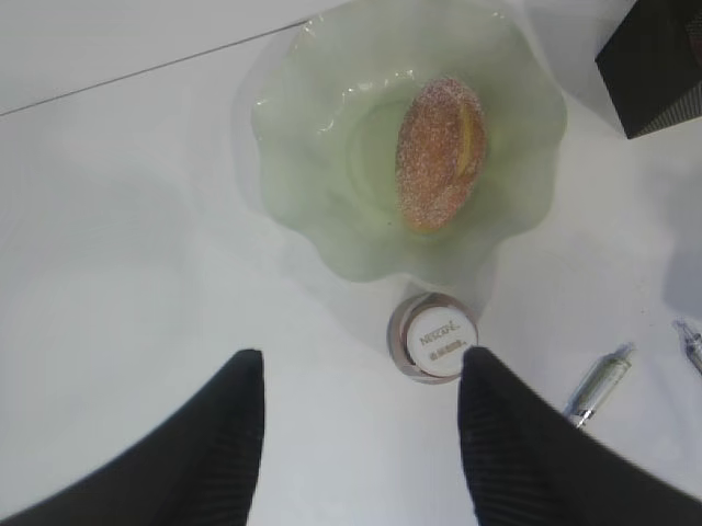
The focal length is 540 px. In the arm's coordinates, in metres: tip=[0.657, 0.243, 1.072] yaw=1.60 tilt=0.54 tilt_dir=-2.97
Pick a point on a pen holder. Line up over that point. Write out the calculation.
Pen holder: pixel (649, 63)
Where the gripper would land: (386, 349)
Offset right in the image ≈ 0.175 m
Offset up in the image ≈ 0.191 m
Image right, in the arm's axes = (cos(yaw), sin(yaw)) = (cos(1.60), sin(1.60)) = (-0.029, 1.000)
Image up, in the arm's axes = (-sin(yaw), cos(yaw)) = (-1.000, -0.029)
Move = offset right × image right + offset up × image up = 0.175 × (-0.029, 1.000) + 0.191 × (-1.000, -0.029) = (-0.196, 0.169) m
Target = tip + move = (0.657, 0.243) + (-0.196, 0.169) = (0.461, 0.412) m
Distance to move = √((-0.196)² + 0.169²) = 0.259 m
Lined up before moving (within 0.02 m)? 0.259 ≥ 0.02, so no
